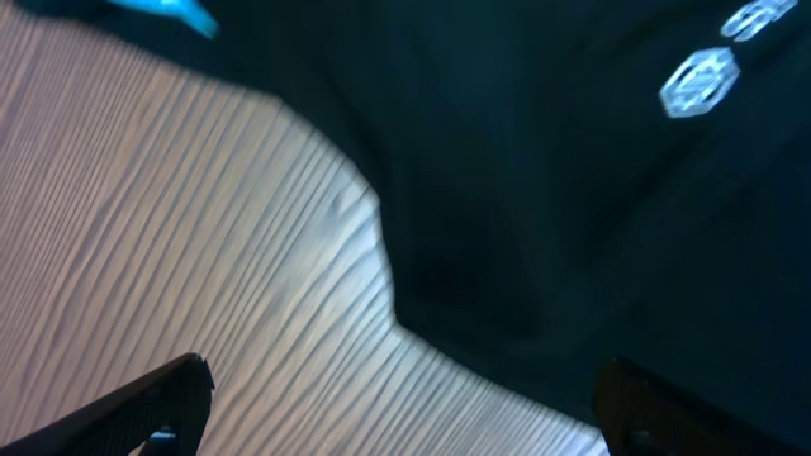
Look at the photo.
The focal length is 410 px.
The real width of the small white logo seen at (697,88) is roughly 0.8 inches.
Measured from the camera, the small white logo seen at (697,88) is 6.3 inches away.
